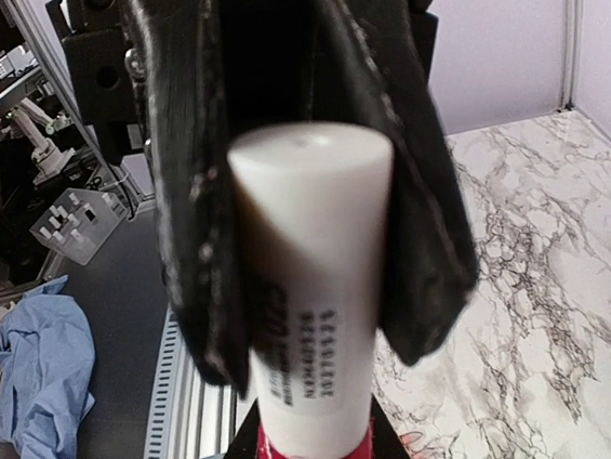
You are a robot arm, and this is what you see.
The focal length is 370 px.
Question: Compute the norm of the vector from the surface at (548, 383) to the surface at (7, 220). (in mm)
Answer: 3455 millimetres

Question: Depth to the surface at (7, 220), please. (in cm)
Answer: 241.5 centimetres

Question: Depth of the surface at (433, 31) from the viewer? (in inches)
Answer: 3.8 inches

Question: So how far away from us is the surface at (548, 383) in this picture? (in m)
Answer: 0.327 metres

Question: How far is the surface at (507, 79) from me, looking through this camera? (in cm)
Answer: 65.4 centimetres

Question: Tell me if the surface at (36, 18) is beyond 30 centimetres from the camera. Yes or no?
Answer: yes

